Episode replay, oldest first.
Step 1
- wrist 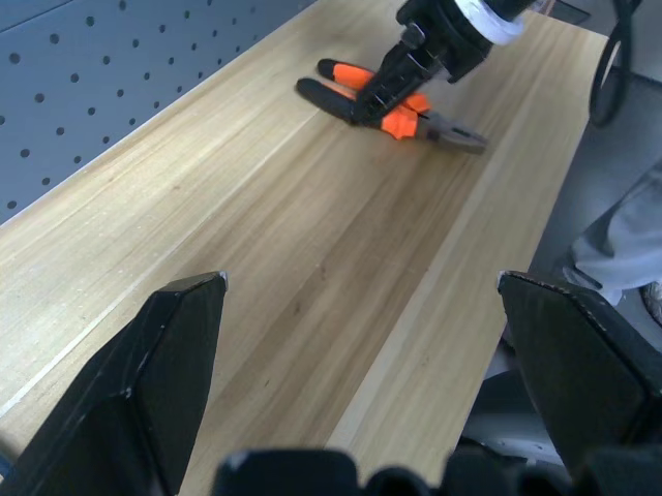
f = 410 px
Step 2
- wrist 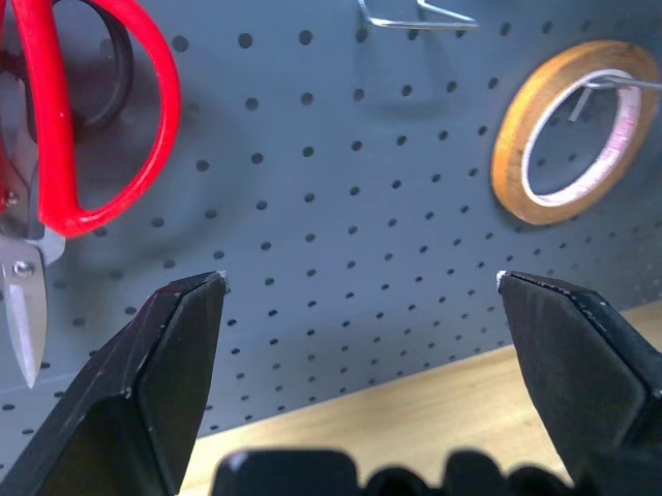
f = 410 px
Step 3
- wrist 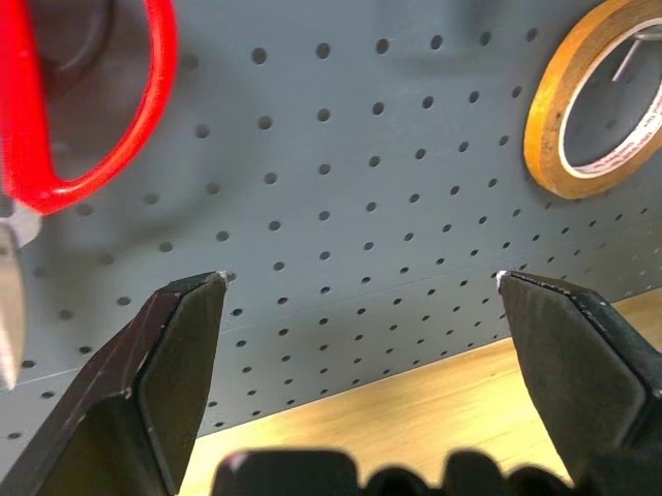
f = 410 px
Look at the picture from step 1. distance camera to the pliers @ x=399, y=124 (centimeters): 30.5
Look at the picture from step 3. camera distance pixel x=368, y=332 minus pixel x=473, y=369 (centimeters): -4.5
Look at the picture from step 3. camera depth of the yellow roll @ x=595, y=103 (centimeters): 20.7
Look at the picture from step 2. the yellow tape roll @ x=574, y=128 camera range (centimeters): 22.7
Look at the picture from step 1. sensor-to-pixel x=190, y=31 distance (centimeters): 29.7
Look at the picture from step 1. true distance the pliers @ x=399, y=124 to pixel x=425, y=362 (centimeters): 17.6
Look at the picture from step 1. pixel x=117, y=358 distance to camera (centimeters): 6.5
